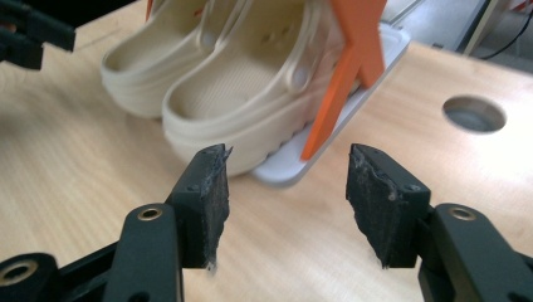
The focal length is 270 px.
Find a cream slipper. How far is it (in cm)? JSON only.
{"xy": [277, 53], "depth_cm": 25.5}
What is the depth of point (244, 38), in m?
0.243
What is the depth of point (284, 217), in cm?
20.6
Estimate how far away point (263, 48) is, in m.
0.257
